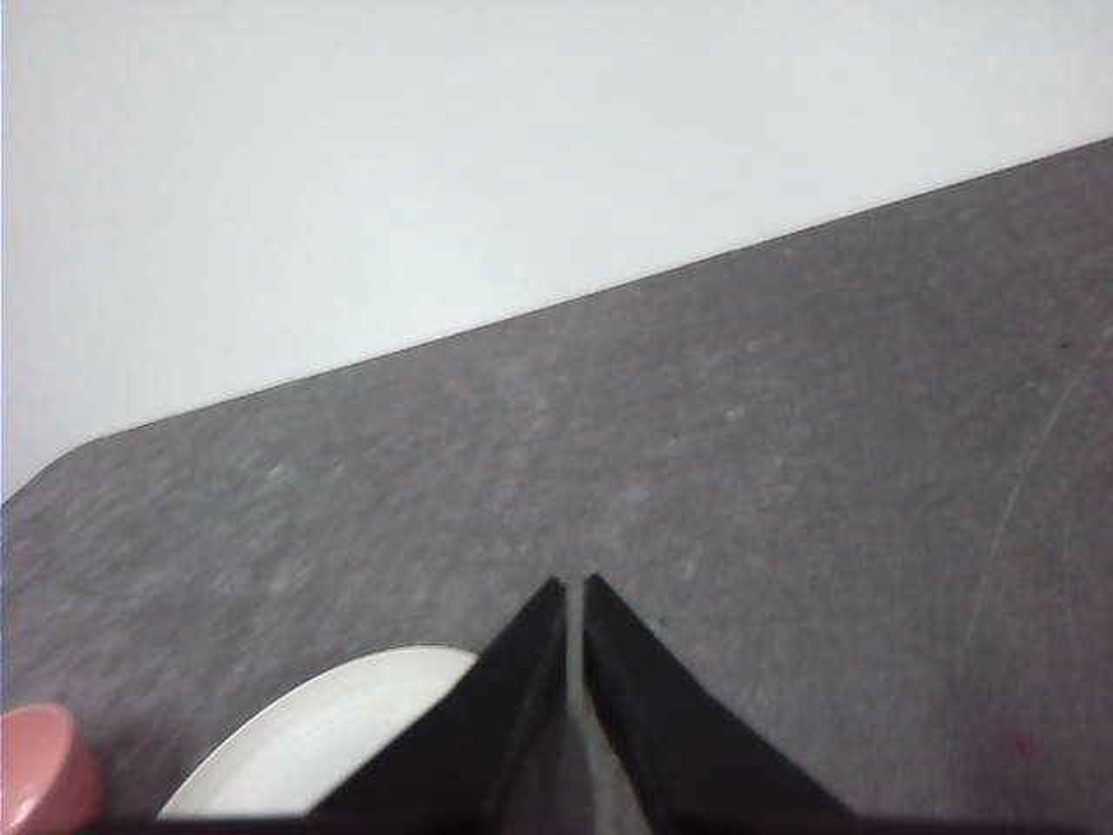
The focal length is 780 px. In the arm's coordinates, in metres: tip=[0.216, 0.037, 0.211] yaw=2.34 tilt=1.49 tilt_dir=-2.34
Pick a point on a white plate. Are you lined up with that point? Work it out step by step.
White plate: pixel (322, 740)
Spot straight below the gripper: below the image
Offset right in the image ≈ -0.204 m
Offset up in the image ≈ 0.178 m
Image right, in the arm's axes = (cos(yaw), sin(yaw)) = (cos(2.34), sin(2.34)) = (-0.696, 0.718)
Image up, in the arm's axes = (-sin(yaw), cos(yaw)) = (-0.718, -0.696)
Move = offset right * image right + offset up * image up = -0.204 * (-0.696, 0.718) + 0.178 * (-0.718, -0.696) = (0.014, -0.270) m
New position = tip + move = (0.216, 0.037) + (0.014, -0.270) = (0.230, -0.233) m
Distance to move = sqrt(0.014^2 + (-0.270)^2) = 0.270 m
Lined up (within 0.02 m)? 0.270 >= 0.02, so no
